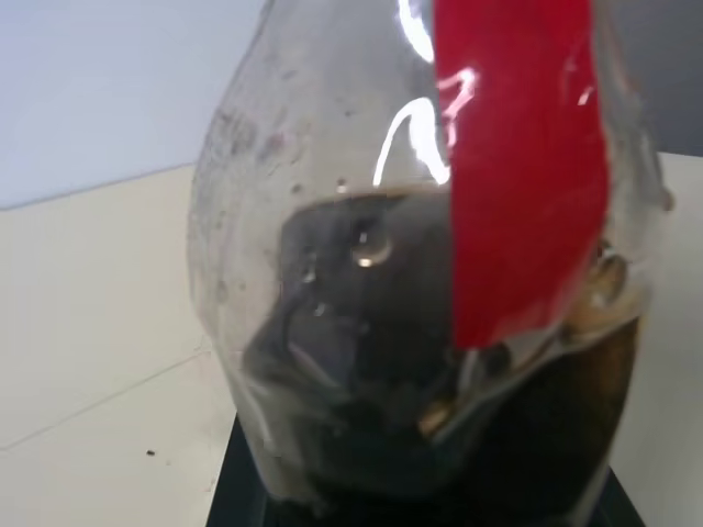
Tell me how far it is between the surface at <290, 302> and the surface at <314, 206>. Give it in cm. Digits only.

5.2

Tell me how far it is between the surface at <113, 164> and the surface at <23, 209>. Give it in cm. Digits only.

11.1

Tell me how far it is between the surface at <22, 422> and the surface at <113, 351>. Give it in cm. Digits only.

5.2

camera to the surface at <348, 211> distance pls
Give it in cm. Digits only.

15.6

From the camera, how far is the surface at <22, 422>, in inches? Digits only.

7.8

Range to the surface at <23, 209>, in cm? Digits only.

44.8

